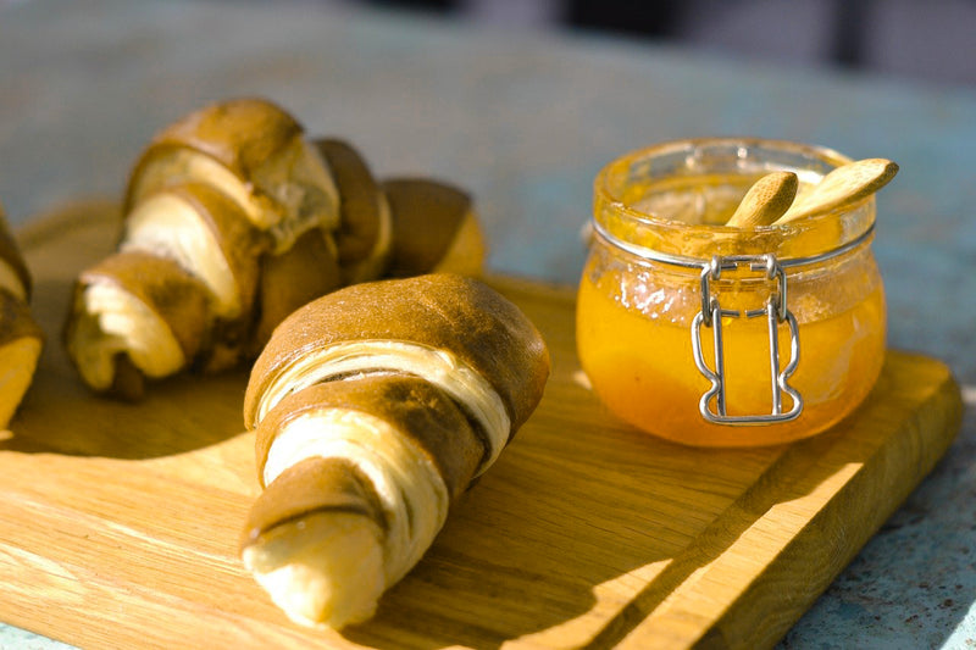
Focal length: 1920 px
Teleop here, how wide is the croissant near x=243, y=245 so I can set the jaws? Approximately 73 millimeters.
Measure the metal clamp near x=772, y=322 for me, longest side. Approximately 48 millimeters.
Report the depth value at the jar rim near x=730, y=164. Approximately 615 millimeters.
Tell me the width of the metal clamp near x=772, y=322 in the real world. Approximately 30 millimeters.
What's the grasp width for the glass jar near x=727, y=298? Approximately 101 millimeters.
Distance between the glass jar near x=727, y=298 and the jar rim near x=730, y=164 please Approximately 77 millimeters.
